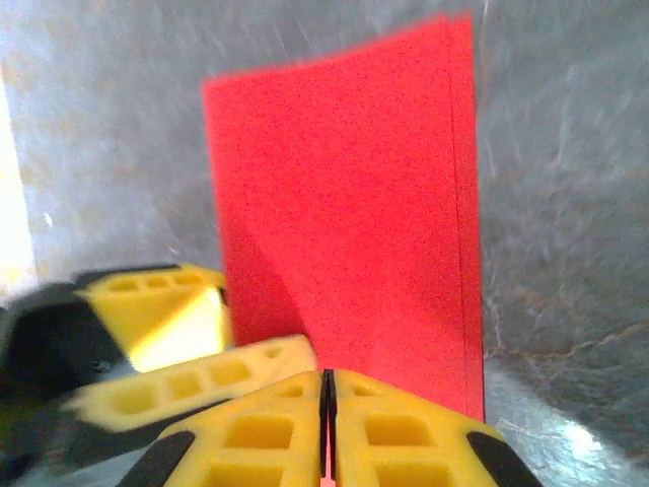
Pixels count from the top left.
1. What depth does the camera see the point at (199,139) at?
18.0 cm.
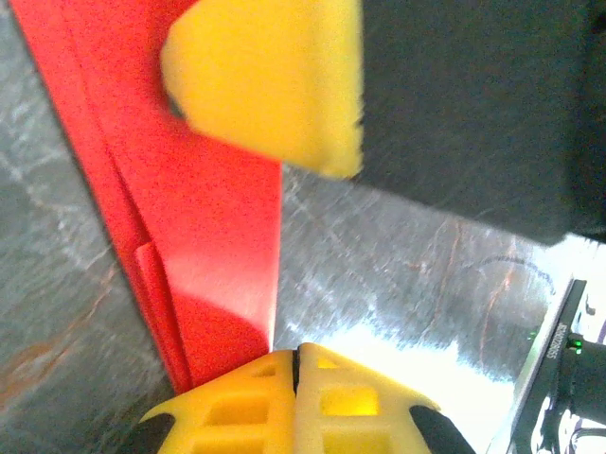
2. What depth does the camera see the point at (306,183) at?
10.0 cm.
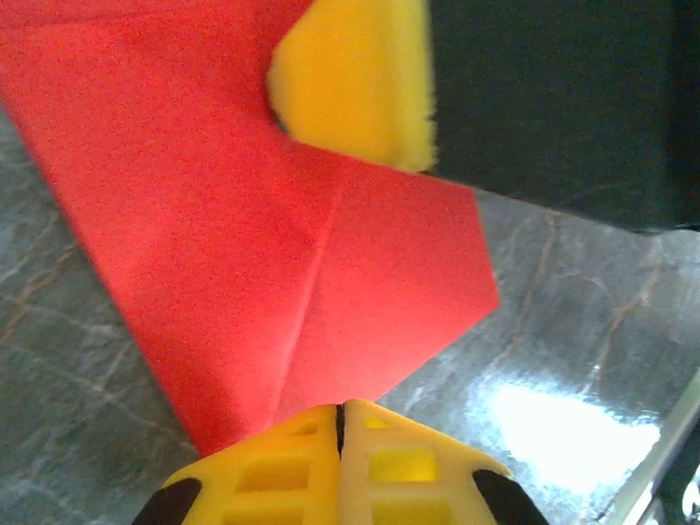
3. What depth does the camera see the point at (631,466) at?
20.2 cm.
